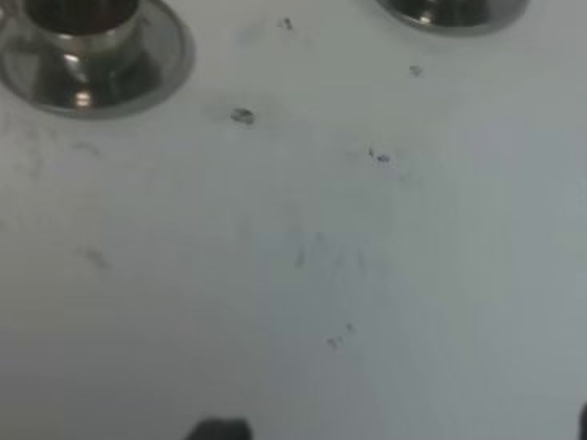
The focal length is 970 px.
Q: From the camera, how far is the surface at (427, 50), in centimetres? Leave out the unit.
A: 51.8
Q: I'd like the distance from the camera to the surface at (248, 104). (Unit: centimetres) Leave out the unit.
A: 48.6
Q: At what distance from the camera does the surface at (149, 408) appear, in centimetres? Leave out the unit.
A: 38.5
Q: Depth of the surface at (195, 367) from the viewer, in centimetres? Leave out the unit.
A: 39.6
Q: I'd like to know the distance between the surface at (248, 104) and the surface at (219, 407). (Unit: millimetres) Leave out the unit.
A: 165
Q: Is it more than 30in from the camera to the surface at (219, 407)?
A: nope
